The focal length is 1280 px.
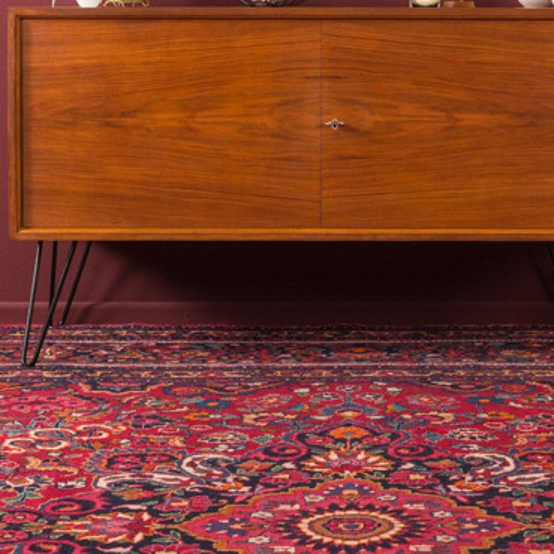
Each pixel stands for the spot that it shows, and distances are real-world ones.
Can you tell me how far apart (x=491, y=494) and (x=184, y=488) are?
0.58 m

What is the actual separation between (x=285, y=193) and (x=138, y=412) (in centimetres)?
72

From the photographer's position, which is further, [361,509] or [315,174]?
[315,174]

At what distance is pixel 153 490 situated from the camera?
8.19 ft

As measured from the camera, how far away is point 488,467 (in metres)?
2.61

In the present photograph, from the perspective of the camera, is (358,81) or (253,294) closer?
(358,81)

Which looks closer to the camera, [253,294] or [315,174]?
[315,174]

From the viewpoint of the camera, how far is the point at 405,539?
2.24 meters

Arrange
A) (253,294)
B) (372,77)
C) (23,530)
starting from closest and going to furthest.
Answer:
(23,530)
(372,77)
(253,294)

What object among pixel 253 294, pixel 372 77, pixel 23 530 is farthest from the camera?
pixel 253 294

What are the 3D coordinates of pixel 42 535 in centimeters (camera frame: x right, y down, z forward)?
(-40, 44, 227)

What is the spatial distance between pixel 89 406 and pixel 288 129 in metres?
0.87

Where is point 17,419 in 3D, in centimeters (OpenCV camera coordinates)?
(-59, 32, 300)

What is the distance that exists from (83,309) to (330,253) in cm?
78

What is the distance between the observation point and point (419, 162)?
3352 millimetres

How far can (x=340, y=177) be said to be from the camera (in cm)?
336

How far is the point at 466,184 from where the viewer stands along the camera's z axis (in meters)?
3.36

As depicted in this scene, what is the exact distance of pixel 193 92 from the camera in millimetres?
3346

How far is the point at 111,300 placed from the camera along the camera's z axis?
4.01m

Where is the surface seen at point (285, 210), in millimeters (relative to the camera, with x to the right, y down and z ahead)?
(22, -176, 3387)

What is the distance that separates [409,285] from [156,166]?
100cm

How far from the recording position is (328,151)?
335cm

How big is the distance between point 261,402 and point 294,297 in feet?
2.98
